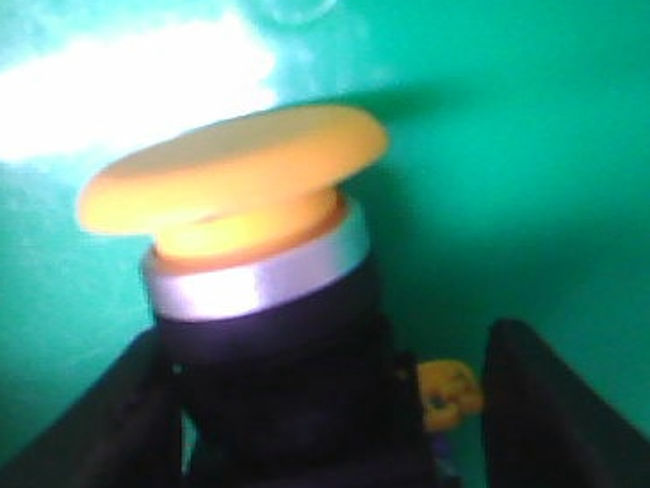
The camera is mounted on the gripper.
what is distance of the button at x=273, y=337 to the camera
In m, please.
0.100 m
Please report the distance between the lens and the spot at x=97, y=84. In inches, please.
5.0 in
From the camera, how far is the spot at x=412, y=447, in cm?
8.5 cm
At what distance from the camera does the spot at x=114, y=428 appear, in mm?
90 mm
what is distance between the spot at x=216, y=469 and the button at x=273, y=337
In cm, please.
2.1 cm
